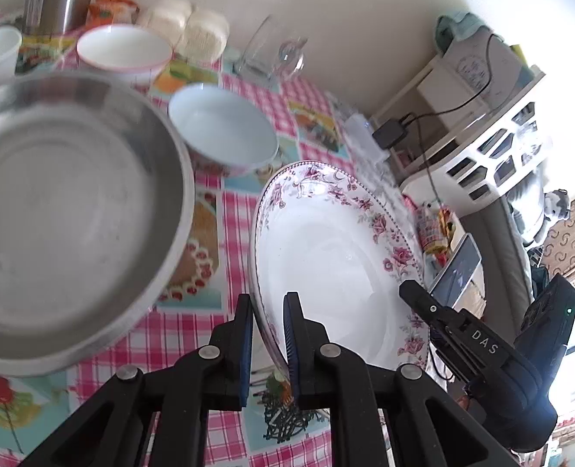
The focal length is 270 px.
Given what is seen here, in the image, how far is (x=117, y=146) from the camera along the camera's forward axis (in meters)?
0.176

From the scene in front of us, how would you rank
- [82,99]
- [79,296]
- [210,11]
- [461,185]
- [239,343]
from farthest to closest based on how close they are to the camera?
[461,185] → [210,11] → [82,99] → [79,296] → [239,343]

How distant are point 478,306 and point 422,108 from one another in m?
0.557

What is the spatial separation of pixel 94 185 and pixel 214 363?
16.6cm

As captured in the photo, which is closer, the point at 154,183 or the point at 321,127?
the point at 154,183

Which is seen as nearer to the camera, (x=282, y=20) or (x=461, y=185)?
(x=282, y=20)

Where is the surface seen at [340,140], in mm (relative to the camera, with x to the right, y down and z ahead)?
(101, -174, 473)

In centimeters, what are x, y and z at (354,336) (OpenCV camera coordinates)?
(4.9, 7.4, 17.7)

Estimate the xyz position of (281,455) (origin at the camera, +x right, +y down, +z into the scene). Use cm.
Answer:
(0.0, 19.1, 17.0)

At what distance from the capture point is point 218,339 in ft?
0.281

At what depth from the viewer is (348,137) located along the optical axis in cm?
51.2

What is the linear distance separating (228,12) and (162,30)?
216mm

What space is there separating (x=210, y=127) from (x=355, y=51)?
0.495m

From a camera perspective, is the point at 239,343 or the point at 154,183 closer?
the point at 239,343

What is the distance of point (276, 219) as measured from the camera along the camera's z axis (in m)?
0.167

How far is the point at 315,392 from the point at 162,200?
158mm

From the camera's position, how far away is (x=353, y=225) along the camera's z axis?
0.721 feet

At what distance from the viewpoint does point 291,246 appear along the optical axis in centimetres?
17.1

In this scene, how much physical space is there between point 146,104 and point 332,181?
0.537 ft

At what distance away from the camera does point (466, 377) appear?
0.171m

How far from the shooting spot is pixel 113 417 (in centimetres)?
4.3

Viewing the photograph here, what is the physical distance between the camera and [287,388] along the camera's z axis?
0.682 ft

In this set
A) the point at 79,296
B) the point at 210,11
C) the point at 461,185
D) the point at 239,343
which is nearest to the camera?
the point at 239,343
